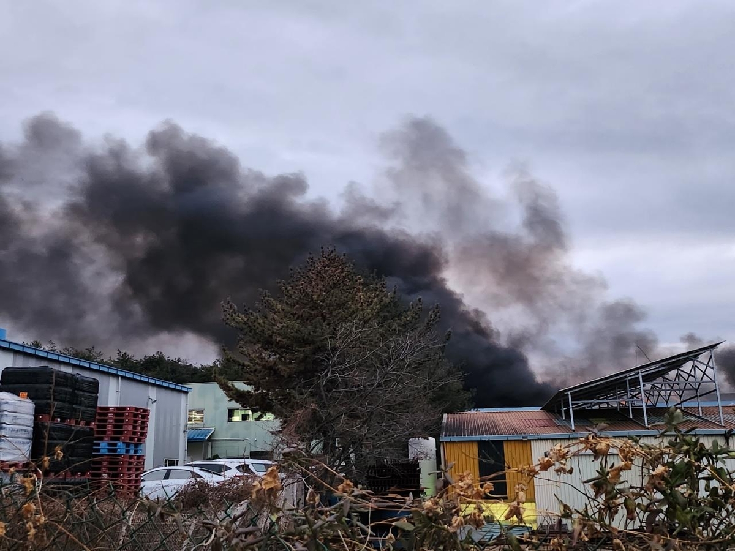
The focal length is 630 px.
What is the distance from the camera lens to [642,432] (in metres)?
22.4

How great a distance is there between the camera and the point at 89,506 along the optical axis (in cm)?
320

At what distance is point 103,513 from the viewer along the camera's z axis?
355 centimetres

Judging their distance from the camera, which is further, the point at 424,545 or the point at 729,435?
the point at 729,435

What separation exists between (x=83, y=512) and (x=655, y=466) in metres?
2.72

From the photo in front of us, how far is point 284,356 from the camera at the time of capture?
87.2 ft

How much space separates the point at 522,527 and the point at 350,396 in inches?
812

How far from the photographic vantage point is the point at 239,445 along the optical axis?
1774 inches

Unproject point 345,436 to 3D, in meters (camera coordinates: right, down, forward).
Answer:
(-0.73, 5.22, 20.44)

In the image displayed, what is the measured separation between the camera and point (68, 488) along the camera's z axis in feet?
12.7

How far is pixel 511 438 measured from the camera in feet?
77.9

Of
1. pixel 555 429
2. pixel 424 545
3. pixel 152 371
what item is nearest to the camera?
pixel 424 545

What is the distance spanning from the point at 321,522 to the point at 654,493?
1.11m

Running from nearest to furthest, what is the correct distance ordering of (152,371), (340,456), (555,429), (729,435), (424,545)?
(424,545) < (729,435) < (340,456) < (555,429) < (152,371)

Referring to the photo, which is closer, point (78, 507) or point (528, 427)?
point (78, 507)

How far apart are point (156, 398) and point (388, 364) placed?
996 cm

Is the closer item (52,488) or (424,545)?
(424,545)

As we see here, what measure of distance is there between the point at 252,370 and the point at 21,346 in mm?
10423

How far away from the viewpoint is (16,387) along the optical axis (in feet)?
38.7

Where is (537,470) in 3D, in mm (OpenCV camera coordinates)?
(561, 644, 2078)

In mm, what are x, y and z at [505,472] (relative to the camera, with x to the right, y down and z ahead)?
(437, 623, 1993)

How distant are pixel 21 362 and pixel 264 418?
88.6ft

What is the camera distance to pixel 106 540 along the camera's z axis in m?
3.31
